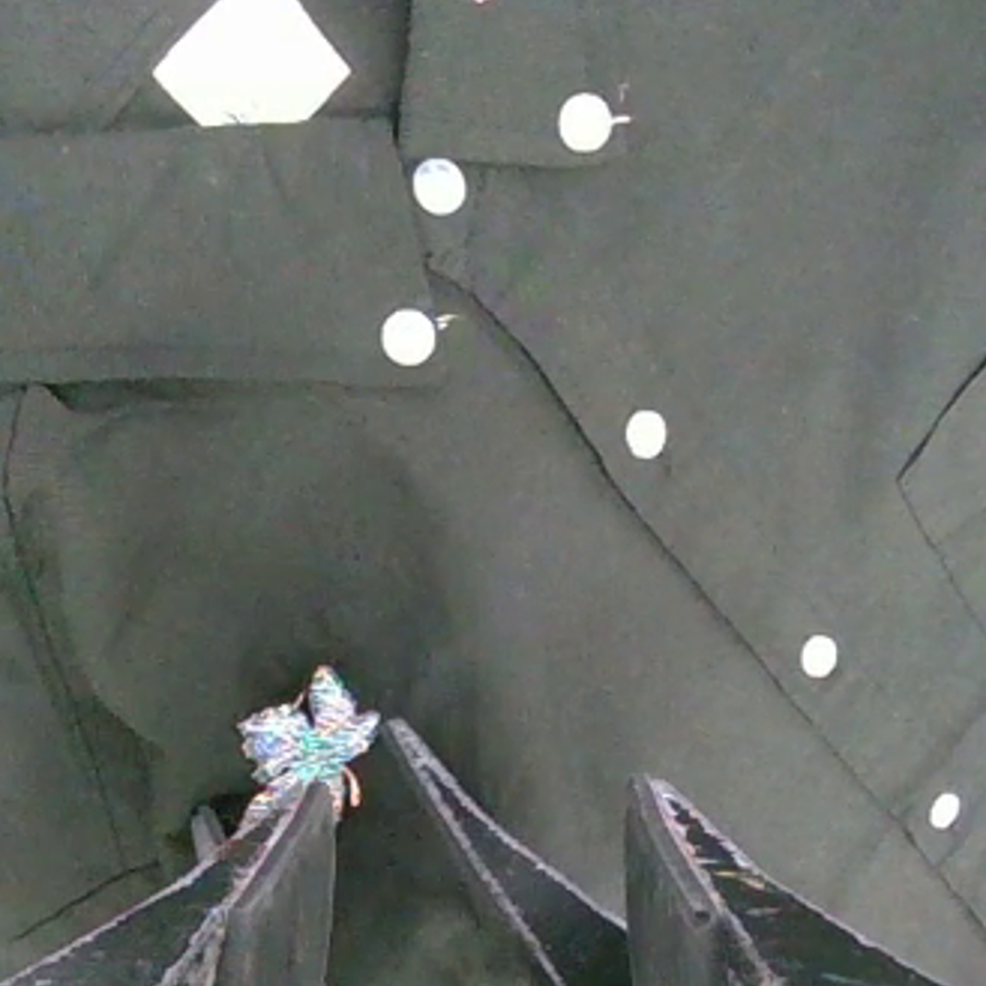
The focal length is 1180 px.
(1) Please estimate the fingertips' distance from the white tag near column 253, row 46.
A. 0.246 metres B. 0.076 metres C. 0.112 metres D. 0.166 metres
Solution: D.
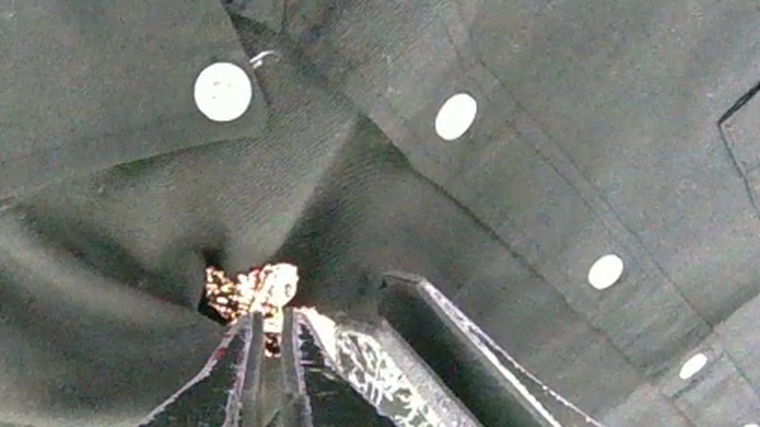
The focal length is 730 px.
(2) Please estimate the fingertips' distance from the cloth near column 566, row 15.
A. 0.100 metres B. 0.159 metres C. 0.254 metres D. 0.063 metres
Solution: A.
